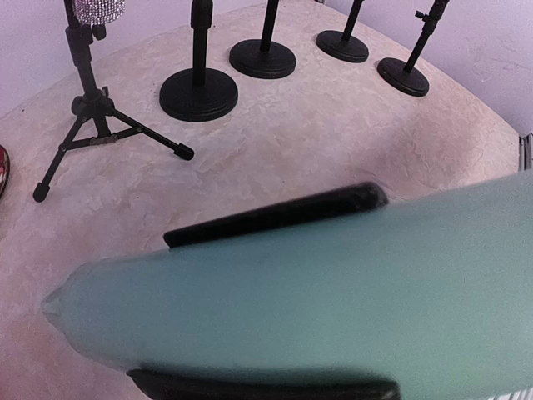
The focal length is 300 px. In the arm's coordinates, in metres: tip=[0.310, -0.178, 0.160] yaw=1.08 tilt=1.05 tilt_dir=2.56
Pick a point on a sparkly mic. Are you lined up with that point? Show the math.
Sparkly mic: pixel (92, 12)
Spot straight below the gripper: (245, 363)
Error right in the picture ~ -0.120 m
Error up in the picture ~ 0.173 m
Picture right, in the arm's axes = (cos(yaw), sin(yaw)) = (cos(1.08), sin(1.08)) = (0.471, 0.882)
Picture up, in the arm's axes = (-sin(yaw), cos(yaw)) = (-0.882, 0.471)
Move = error right * picture right + error up * picture up = -0.120 * (0.471, 0.882) + 0.173 * (-0.882, 0.471) = (-0.209, -0.024) m
Goal = tip + move = (0.310, -0.178) + (-0.209, -0.024) = (0.101, -0.202) m
Length of the move = sqrt((-0.209)**2 + (-0.024)**2) = 0.210 m
Lined up (within 0.02 m)? 0.210 >= 0.02, so no
